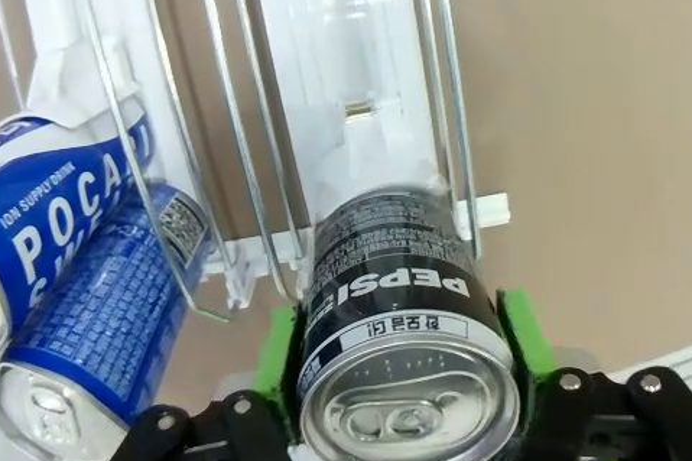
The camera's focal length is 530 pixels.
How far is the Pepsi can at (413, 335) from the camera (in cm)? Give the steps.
Actual size ≈ 4.7 cm
Edge pixels: (304, 335), (506, 335)
Apparent size = 506 − 304 = 202 px
Depth = focal length × actual size ÷ apparent size = 530 × 4.7 ÷ 202 = 12.3 cm
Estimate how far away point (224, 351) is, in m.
0.283
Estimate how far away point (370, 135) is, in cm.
23.7
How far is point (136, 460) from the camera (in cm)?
8.0
